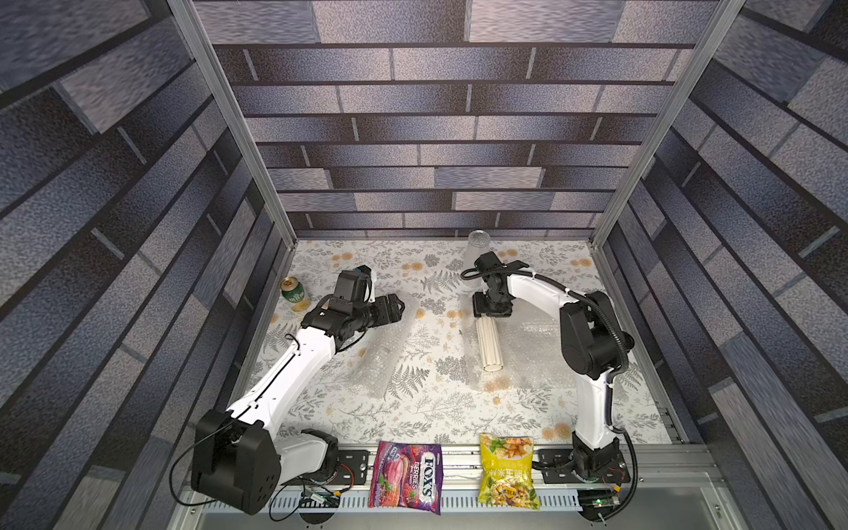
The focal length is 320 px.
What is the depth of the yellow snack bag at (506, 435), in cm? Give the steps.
Actual size ≈ 12.9 cm
Endpoints: (479, 433), (534, 437)
Apparent size = sqrt((534 - 479)^2 + (437 - 433)^2) = 55 px
Distance = focal length * actual size / apparent size = 320 * 12.9 / 55 = 75.1 cm
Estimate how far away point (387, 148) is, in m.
0.991
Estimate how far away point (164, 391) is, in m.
0.676
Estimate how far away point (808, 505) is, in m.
0.575
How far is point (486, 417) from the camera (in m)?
0.832
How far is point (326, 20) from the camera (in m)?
0.742
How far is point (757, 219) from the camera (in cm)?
65.2
